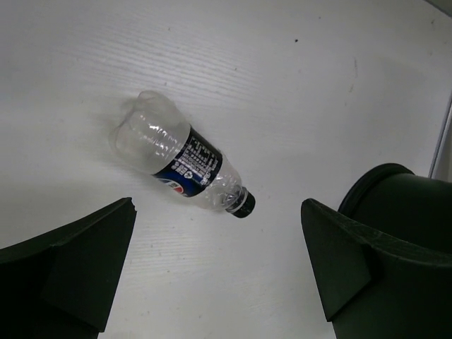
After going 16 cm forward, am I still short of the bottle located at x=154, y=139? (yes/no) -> No
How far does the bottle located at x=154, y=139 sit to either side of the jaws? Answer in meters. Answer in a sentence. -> Measured sideways from the fingers, the position of the bottle located at x=154, y=139 is 0.050 m to the left.
